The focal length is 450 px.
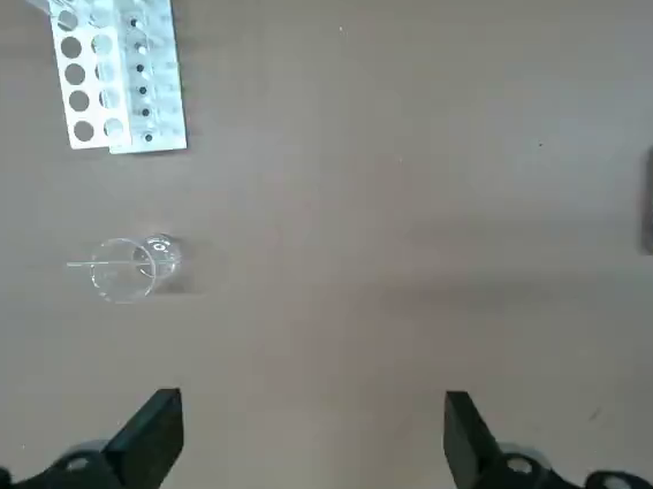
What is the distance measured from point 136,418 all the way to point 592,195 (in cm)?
63.3

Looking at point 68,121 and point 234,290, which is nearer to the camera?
point 68,121

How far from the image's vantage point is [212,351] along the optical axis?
635mm

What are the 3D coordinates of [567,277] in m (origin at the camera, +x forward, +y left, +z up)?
(0.603, -0.333, -0.046)

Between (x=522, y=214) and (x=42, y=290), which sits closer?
(x=522, y=214)

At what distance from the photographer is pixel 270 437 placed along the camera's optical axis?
0.648 metres

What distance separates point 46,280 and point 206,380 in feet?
0.863

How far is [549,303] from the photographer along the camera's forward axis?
1.996 feet

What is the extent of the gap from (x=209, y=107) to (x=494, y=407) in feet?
1.888

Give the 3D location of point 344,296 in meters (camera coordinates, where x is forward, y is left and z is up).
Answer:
(0.618, -0.026, -0.072)

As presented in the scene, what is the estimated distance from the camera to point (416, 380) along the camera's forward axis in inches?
24.76

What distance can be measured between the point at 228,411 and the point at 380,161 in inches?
16.33

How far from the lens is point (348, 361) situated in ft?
2.064

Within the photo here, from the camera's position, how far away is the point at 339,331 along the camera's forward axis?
0.624 metres

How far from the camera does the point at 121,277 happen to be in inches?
24.68

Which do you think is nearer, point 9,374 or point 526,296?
point 526,296

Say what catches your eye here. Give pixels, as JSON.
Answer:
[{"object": "thin glass rod", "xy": [108, 264]}]

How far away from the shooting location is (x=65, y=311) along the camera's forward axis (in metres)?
0.636
